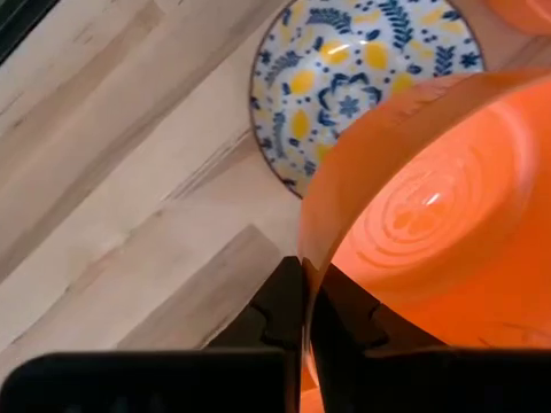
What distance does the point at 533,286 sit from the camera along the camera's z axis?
0.141m

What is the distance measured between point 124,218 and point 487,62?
0.264 meters

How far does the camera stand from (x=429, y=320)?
14.6cm

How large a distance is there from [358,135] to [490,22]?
0.203 m

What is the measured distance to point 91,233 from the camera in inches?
10.21

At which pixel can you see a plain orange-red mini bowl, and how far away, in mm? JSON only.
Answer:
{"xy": [471, 218], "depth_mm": 145}

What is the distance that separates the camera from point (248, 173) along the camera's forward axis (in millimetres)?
252

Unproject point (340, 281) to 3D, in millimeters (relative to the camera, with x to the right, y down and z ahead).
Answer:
(15, 17, 86)

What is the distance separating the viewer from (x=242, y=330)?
6.4 cm

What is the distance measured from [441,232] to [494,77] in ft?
0.223

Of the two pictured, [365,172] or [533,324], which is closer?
[365,172]

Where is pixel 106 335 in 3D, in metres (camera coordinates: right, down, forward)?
(-0.126, 0.096, 0.274)

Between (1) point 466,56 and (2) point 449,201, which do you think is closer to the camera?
(2) point 449,201

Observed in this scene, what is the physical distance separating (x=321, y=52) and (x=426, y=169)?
125 millimetres

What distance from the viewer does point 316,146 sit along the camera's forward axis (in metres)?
0.238

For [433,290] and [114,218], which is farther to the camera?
[114,218]

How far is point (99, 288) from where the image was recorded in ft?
0.876

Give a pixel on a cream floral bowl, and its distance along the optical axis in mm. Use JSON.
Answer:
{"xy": [357, 79], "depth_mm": 231}

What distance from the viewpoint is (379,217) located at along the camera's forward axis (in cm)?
13.2
